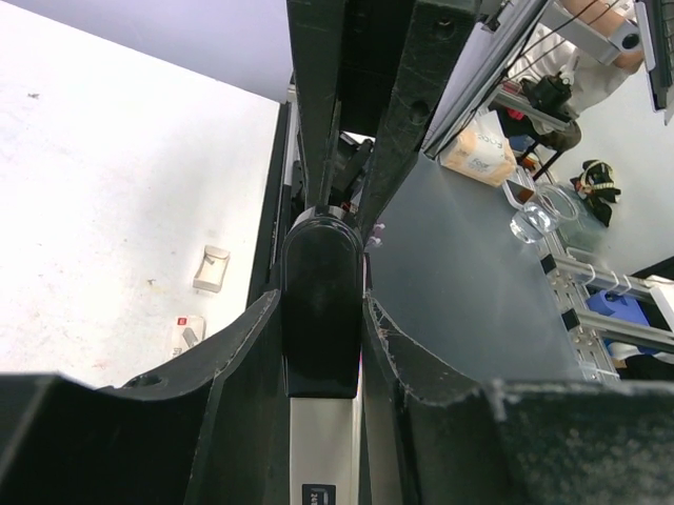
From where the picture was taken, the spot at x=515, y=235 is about 31.4 inches away.
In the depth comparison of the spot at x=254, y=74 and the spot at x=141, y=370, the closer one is the spot at x=141, y=370.
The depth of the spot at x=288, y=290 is 5.4 inches.
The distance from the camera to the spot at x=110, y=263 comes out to 17.4 inches.
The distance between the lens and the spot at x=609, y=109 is 90.8 inches.
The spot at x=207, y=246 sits 19.7 inches from the camera.
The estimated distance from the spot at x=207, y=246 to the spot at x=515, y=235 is 23.0 inches.
